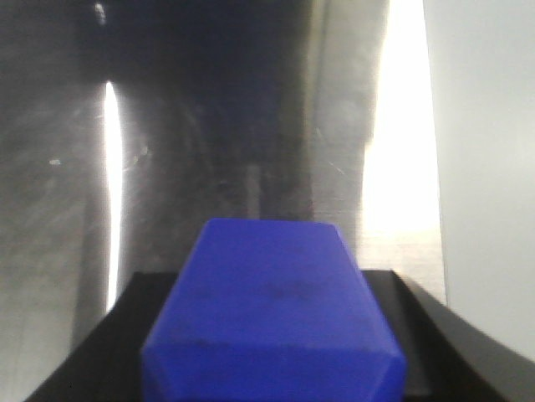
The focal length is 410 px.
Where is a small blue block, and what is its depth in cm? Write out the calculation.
Position in the image: (272, 317)
Edge pixels: (162, 310), (379, 310)
Size in pixels = 379 − 162 = 217 px
True size ≈ 3.8 cm
Distance from the camera = focal length × true size / size in pixels = 410 × 3.8 / 217 = 7.2 cm
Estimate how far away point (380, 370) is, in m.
0.06
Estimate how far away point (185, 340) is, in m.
0.06
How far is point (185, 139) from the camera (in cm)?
23.6
